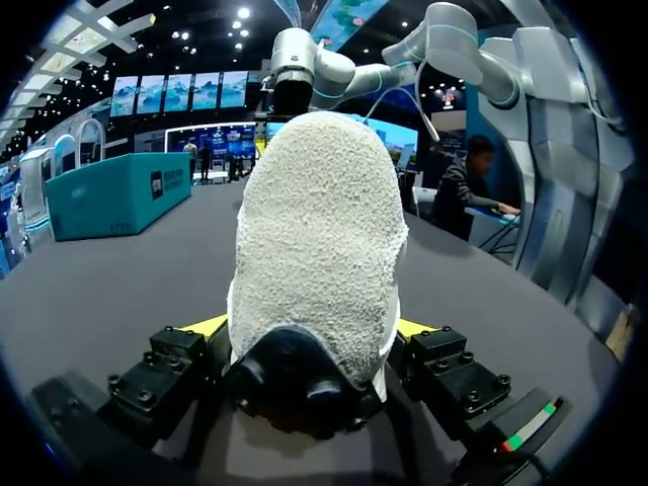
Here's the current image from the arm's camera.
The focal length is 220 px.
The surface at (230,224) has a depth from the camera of 14.0 inches.
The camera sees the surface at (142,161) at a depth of 10.5 inches.
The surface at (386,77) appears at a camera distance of 19.7 inches.
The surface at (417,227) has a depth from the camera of 16.5 inches.
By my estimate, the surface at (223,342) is 3.3 inches from the camera.
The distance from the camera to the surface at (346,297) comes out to 2.4 inches.
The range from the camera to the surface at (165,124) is 143.9 inches.
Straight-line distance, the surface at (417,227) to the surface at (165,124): 229.6 inches.
